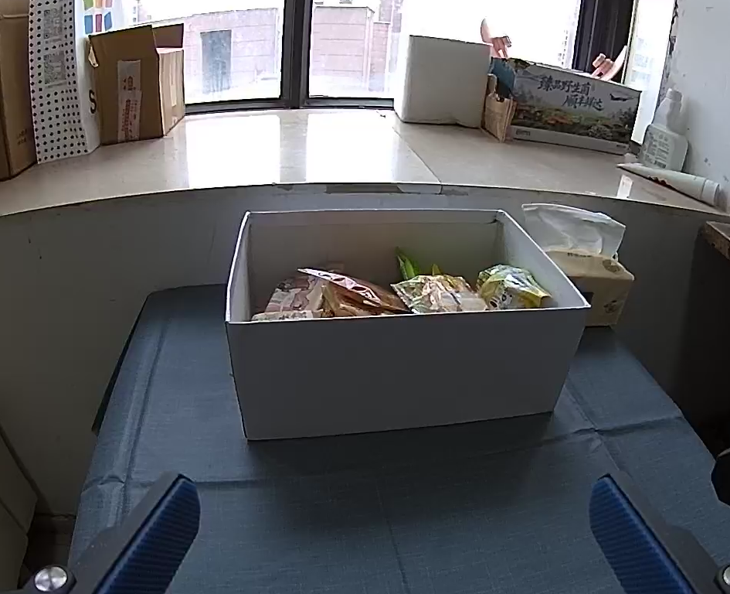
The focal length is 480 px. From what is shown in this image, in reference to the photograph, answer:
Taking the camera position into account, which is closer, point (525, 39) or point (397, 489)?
point (397, 489)

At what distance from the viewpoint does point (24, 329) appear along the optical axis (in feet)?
1.87

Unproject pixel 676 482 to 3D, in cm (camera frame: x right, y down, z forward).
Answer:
(28.2, 16.4, 34.0)

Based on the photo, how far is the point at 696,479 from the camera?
339 mm

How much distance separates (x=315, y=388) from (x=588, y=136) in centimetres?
81.5

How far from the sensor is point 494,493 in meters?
0.34

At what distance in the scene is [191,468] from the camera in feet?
1.15

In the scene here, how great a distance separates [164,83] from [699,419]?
4.620 feet

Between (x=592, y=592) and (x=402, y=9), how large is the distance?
3.652 ft

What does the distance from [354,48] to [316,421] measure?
2.979ft

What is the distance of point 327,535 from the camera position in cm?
30.8

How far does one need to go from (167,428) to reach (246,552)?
0.14 m

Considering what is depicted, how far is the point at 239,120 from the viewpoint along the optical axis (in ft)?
2.90

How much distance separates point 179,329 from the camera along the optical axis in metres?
0.51

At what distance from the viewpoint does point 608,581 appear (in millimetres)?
267

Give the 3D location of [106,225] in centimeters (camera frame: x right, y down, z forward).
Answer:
(-32.2, -9.4, 52.5)

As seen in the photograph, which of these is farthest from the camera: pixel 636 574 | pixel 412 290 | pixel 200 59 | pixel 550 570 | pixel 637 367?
pixel 200 59

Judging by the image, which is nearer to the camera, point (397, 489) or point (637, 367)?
point (397, 489)

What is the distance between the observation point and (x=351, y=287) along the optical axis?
408mm

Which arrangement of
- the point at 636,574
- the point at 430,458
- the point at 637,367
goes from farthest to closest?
the point at 637,367
the point at 430,458
the point at 636,574

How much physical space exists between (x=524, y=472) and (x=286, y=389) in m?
0.21

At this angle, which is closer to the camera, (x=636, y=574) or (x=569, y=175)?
(x=636, y=574)

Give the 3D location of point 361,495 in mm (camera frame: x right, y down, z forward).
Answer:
(-4, 150, 339)
